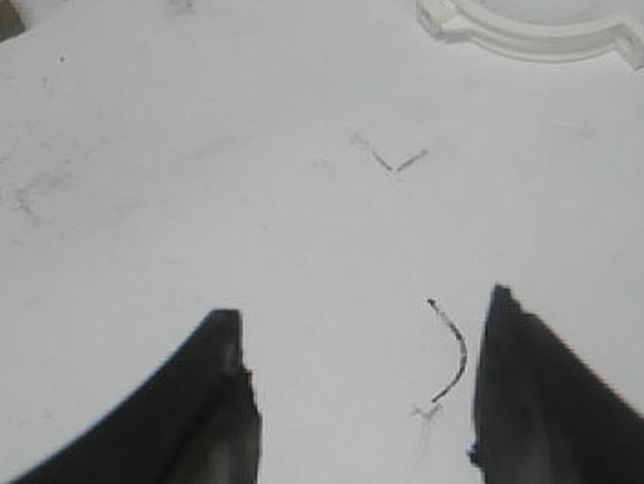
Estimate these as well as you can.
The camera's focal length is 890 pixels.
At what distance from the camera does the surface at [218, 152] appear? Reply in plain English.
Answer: Close to 407mm.
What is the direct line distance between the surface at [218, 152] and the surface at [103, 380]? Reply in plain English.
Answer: Estimated: 110mm.
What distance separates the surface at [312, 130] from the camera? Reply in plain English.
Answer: Close to 407mm.
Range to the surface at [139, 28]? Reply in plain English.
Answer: Around 441mm.
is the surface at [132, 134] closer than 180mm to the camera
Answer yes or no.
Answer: no
